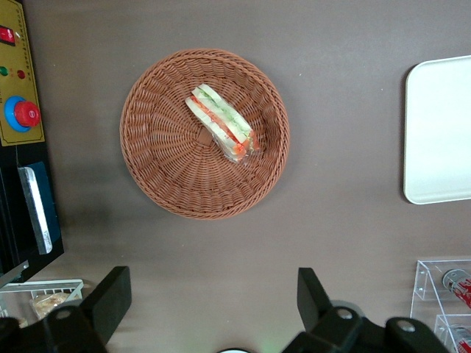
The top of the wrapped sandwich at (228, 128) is 4.6 inches above the table.
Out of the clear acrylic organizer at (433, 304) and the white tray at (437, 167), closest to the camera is the white tray.
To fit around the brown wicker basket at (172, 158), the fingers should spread 11.4 inches.
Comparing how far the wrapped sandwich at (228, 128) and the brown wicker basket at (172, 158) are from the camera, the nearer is the wrapped sandwich.
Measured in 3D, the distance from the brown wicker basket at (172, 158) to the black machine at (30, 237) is 10.8 inches.
